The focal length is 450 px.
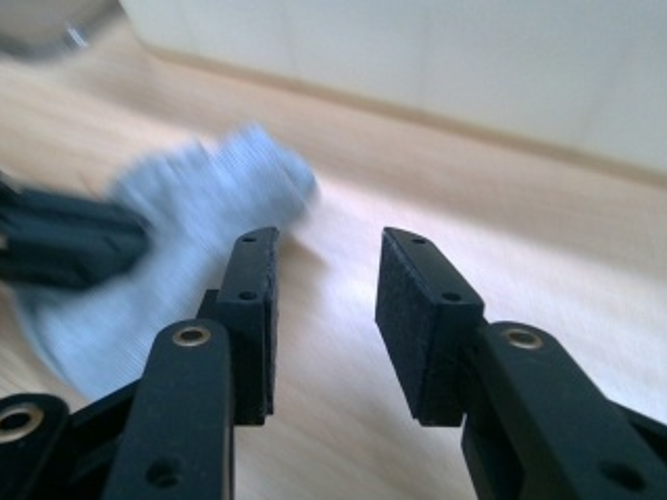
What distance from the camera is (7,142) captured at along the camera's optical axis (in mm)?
205

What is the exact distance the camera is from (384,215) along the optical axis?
16.6 centimetres

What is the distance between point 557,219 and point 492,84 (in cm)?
5.1

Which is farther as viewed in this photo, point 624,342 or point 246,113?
point 246,113

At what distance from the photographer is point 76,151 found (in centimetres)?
19.9

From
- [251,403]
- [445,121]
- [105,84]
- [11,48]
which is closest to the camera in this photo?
[251,403]

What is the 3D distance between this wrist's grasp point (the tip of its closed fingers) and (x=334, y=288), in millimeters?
39

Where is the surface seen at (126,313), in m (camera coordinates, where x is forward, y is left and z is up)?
(0.120, 0.057, -0.018)

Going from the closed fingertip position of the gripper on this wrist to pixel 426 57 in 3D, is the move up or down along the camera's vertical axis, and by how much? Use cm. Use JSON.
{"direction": "up", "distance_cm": 7.4}

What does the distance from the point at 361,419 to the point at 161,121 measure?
0.159 m

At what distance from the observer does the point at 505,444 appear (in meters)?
0.068

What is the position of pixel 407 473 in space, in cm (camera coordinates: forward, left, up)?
(12.0, -1.9, -5.8)

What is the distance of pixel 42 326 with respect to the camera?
132 millimetres

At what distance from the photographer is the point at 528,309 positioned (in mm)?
143

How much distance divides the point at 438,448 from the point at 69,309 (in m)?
0.110

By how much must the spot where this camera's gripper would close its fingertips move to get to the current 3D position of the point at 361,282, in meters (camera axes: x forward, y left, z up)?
(0.039, -0.011, -0.004)

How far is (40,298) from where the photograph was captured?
136mm

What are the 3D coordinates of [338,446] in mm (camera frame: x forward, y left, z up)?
(124, -1, -54)

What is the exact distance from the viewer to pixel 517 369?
64 millimetres

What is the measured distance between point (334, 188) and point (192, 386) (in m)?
0.127

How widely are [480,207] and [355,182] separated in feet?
0.151

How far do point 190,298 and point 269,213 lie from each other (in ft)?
0.105

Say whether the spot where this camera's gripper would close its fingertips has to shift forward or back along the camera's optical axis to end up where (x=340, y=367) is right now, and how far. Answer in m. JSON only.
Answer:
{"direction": "forward", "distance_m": 0.024}

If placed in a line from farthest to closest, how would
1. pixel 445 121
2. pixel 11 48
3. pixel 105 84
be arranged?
1. pixel 11 48
2. pixel 105 84
3. pixel 445 121

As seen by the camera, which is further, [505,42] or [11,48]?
[11,48]

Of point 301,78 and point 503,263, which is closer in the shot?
point 503,263

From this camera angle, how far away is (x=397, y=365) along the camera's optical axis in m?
0.095
